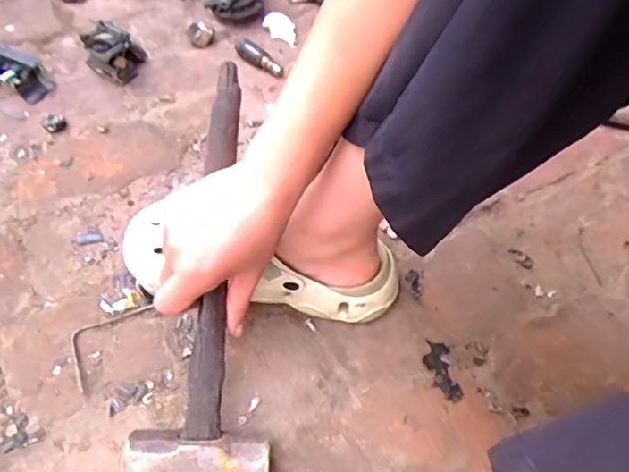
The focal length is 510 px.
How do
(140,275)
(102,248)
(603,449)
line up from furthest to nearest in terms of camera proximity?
(102,248) → (140,275) → (603,449)

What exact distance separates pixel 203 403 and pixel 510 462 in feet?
0.773

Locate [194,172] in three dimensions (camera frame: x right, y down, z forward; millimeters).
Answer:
(-144, -76, 613)

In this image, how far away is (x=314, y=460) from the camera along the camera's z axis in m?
0.429

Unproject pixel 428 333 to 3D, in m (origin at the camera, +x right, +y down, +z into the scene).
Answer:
(0.112, 0.096, 0.508)

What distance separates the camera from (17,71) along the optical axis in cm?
67.0

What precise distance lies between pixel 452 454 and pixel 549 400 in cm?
10.8

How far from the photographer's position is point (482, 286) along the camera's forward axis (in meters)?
0.547

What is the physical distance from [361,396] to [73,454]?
9.68 inches

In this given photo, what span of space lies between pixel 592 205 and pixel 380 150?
43.5 cm

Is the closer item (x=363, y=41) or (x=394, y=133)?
(x=394, y=133)

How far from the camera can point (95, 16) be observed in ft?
2.535

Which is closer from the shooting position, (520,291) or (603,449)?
(603,449)

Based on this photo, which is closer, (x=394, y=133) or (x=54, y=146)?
(x=394, y=133)

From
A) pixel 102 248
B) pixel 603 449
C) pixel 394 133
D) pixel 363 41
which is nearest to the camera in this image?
pixel 603 449

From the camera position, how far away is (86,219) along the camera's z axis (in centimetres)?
56.3

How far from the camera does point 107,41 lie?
67.2cm

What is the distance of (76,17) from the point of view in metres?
0.771

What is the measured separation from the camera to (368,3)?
32.7 cm

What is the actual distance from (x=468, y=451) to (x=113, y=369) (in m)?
0.323

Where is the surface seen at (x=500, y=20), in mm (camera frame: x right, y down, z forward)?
(86, -100, 239)

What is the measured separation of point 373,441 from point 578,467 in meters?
0.266

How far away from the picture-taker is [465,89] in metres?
0.261
